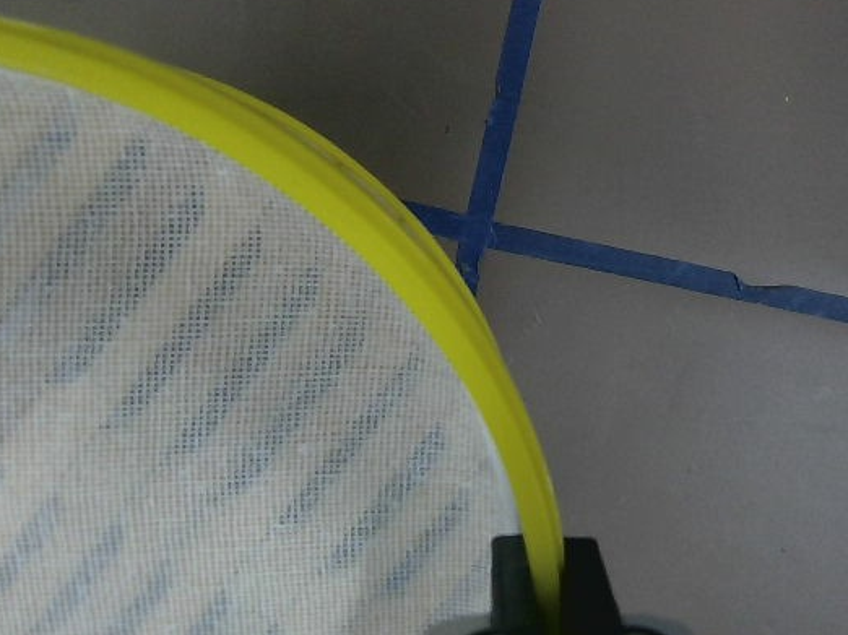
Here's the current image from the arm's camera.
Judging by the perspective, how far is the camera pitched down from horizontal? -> approx. 77 deg
